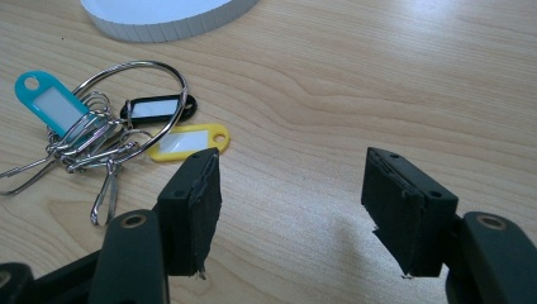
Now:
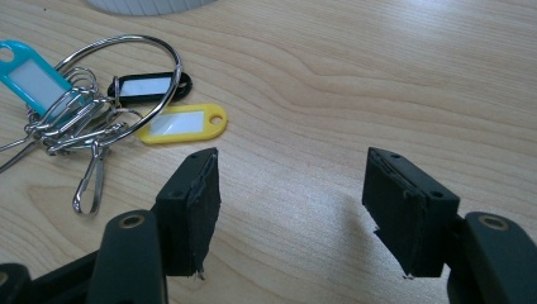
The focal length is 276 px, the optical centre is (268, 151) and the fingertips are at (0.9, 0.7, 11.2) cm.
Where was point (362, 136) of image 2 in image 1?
[353, 150]
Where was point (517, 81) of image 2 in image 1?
[495, 98]
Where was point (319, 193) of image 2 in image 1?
[314, 204]
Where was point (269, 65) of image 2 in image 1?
[267, 86]
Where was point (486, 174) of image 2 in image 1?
[468, 184]
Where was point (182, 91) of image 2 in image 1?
[188, 112]
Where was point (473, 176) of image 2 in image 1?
[455, 186]
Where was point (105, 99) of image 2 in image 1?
[119, 121]
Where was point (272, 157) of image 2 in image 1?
[271, 172]
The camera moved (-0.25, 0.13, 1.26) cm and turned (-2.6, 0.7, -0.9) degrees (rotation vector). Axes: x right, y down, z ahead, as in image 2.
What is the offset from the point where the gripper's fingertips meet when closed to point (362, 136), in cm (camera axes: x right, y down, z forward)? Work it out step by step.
Match in image 1: (353, 150)
Lens distortion: small
Without the rotation = (353, 150) rotated by (2.6, -0.7, 0.9) degrees = (350, 139)
Shift in x = 350 - 362 = -12 px
Pixels from centre = 350 - 268 = 82 px
Depth = (focal length * move right - pixels from centre * move ahead) / shift = (276 * (-0.25) - 82 * 1.26) / (-12) = (-69 - 103.32) / (-12) = -172.32 / (-12) = 14.4 cm
Right of the camera = (x - centre x) * depth / focal length = (362 - 268) * 14.4 / 276 = 4.9 cm
Down from the camera = (y - centre y) * depth / focal length = (136 - 151) * 14.4 / 276 = -0.8 cm
From the fingertips = (right, down, depth) - fingertips = (4.9, -0.8, 14.4) - (0.9, 0.7, 11.2) = (4.0, -1.5, 3.2) cm
Is that point where the fingertips would close? no
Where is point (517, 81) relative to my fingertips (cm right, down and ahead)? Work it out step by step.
Match in image 1: (495, 98)
Lens distortion: small
Without the rotation = (495, 98) rotated by (2.6, -0.7, 0.9) degrees = (492, 89)
Shift in x = 492 - 517 = -25 px
Pixels from centre = 492 - 268 = 224 px
Depth = (focal length * move right - pixels from centre * move ahead) / shift = (276 * (-0.25) - 224 * 1.26) / (-25) = (-69 - 282.24) / (-25) = -351.24 / (-25) = 14.0 cm
Right of the camera ≈ 12.8 cm
Down from the camera ≈ -3.6 cm
From the fingertips = (right, down, depth) - fingertips = (12.8, -3.6, 14.0) - (0.9, 0.7, 11.2) = (11.9, -4.3, 2.8) cm
Is that point where the fingertips would close? no
